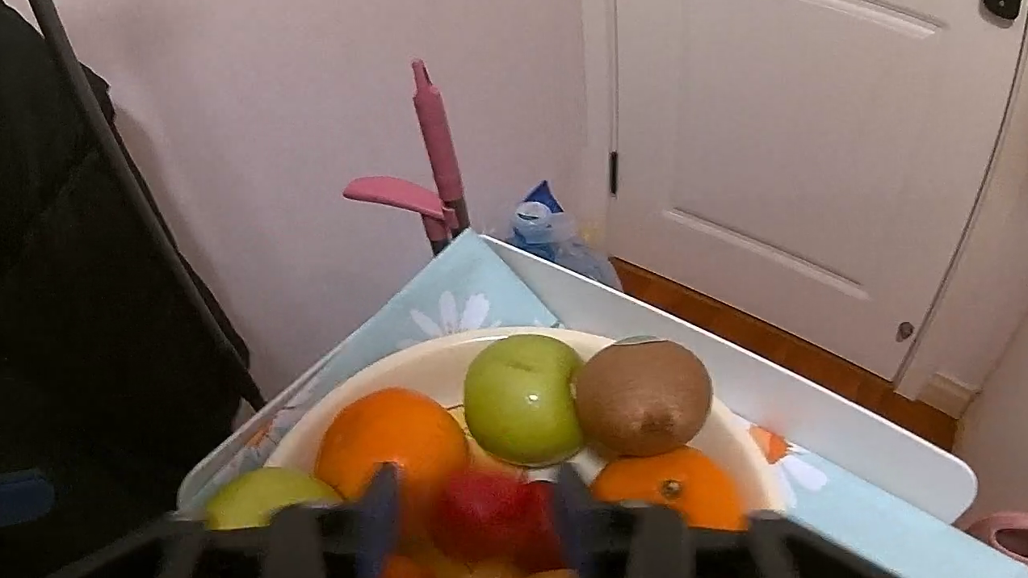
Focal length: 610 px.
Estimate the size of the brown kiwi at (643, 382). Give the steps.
Physical span ≈ 3.9 cm
Opposite edges: (643, 341), (643, 456)
Apparent span = 456 − 341 = 115 px
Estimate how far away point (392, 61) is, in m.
0.79
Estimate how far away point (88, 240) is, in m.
0.42
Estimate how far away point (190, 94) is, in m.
0.58
